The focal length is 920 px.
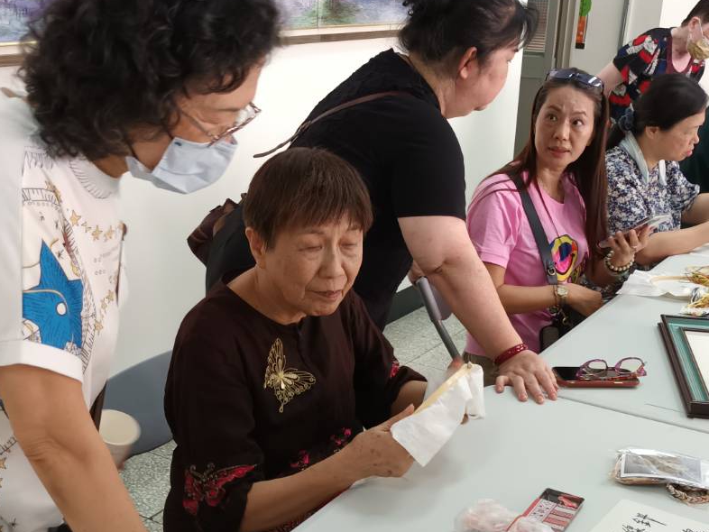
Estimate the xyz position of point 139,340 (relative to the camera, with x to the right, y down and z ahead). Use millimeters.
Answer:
(-686, 239, 2928)

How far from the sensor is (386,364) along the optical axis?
5.44 ft

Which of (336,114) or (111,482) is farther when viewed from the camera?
(336,114)

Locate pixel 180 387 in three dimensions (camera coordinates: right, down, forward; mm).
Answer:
(-259, 181, 1364)

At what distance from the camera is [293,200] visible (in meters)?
1.39

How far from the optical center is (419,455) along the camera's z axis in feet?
4.10

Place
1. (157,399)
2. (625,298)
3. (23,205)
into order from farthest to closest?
1. (625,298)
2. (157,399)
3. (23,205)

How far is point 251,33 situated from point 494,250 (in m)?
1.44

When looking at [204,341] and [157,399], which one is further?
[157,399]

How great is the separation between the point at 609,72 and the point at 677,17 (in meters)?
2.15

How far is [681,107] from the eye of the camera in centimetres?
275

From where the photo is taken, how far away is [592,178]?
252 cm

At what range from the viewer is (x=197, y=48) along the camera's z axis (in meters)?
0.96

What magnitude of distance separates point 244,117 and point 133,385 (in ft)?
2.53

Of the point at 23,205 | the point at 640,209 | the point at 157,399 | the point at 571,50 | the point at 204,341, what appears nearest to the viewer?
the point at 23,205

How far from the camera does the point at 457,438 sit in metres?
1.49

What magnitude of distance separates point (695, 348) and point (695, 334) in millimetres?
91

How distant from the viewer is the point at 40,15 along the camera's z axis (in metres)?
1.01

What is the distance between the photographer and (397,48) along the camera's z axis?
2.07 meters

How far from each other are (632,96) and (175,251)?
228 centimetres

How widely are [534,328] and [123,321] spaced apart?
1237 millimetres

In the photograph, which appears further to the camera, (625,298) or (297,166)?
(625,298)

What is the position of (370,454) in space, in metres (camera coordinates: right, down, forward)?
(0.02, 0.26, 1.28)
